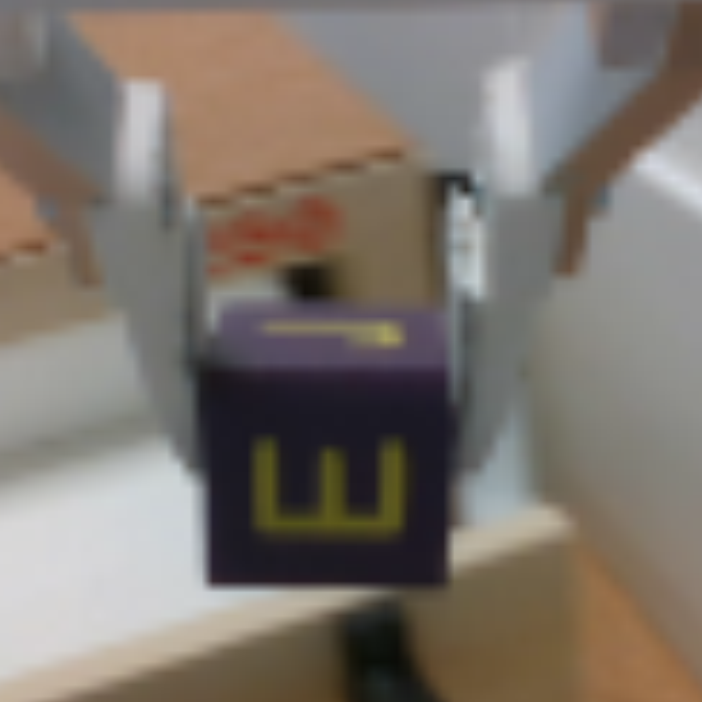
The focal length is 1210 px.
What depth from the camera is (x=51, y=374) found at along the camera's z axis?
22.09 inches

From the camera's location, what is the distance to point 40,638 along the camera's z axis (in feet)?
1.494

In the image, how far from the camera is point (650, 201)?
0.455m

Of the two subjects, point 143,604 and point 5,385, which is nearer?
point 143,604

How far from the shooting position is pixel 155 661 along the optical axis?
36.7cm

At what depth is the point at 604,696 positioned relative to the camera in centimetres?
56.0

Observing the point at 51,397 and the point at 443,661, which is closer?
the point at 443,661

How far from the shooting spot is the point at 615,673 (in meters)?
0.569

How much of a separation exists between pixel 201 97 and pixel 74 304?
0.549ft

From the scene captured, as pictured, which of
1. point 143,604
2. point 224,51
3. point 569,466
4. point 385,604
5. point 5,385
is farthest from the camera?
point 224,51

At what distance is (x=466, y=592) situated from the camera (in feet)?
1.295

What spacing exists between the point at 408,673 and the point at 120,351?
0.252 metres

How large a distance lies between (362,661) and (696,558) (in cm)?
19.7

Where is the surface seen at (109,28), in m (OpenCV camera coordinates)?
(-0.148, -0.198, 0.757)

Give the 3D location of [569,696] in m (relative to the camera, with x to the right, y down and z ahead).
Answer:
(0.079, 0.125, 0.433)

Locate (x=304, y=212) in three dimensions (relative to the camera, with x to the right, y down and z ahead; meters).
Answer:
(-0.021, -0.064, 0.563)

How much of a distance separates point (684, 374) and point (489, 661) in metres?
0.141

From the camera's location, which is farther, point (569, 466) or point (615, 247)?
point (569, 466)

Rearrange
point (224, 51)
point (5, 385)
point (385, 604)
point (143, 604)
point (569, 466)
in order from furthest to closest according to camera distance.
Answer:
point (224, 51), point (569, 466), point (5, 385), point (143, 604), point (385, 604)

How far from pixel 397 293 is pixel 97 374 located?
0.149 m

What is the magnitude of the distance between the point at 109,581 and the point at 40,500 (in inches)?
2.68

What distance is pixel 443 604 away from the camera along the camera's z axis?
0.394 metres

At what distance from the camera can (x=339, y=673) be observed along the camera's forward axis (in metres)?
0.390
